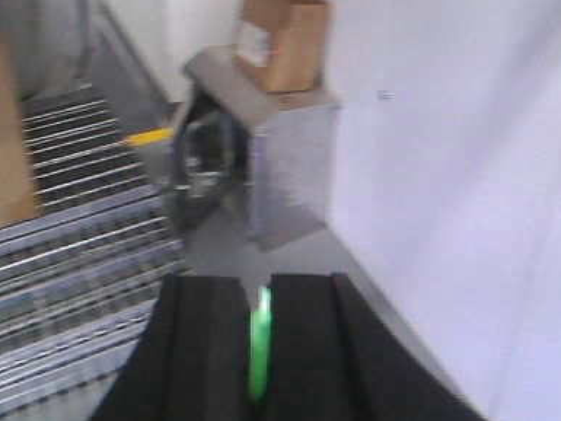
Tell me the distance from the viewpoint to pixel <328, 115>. Depth: 59.3 inches.
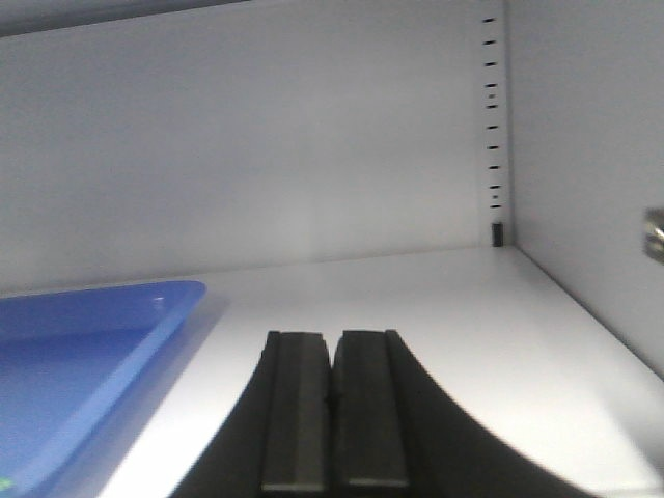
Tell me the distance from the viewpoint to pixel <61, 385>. Depth: 13.0 inches.
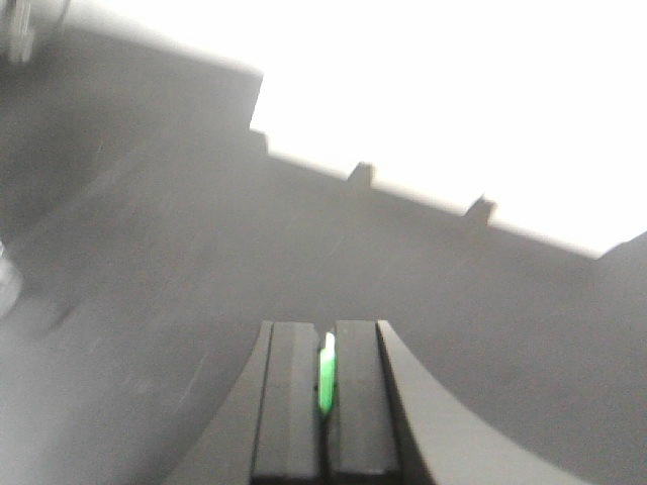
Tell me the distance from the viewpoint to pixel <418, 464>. Depth: 2.7 inches.
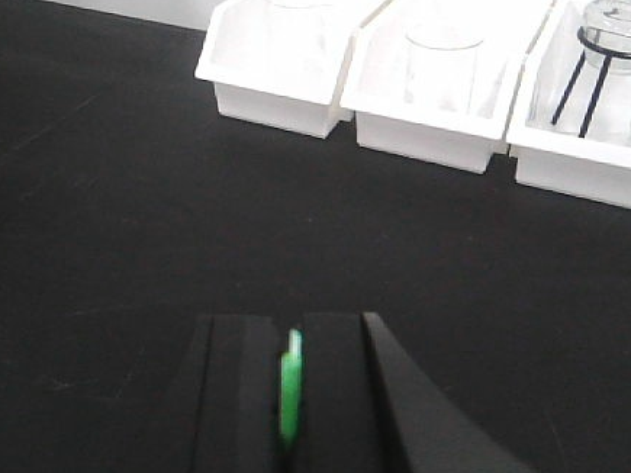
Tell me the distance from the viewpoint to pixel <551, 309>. Depth: 21.5 inches.
